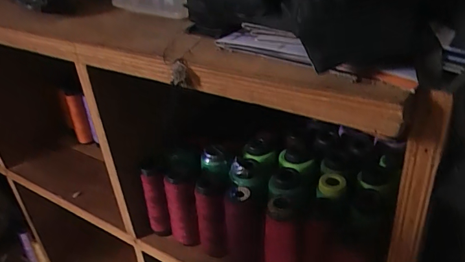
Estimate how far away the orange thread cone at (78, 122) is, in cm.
72.3
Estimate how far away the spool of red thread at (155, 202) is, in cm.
51.3
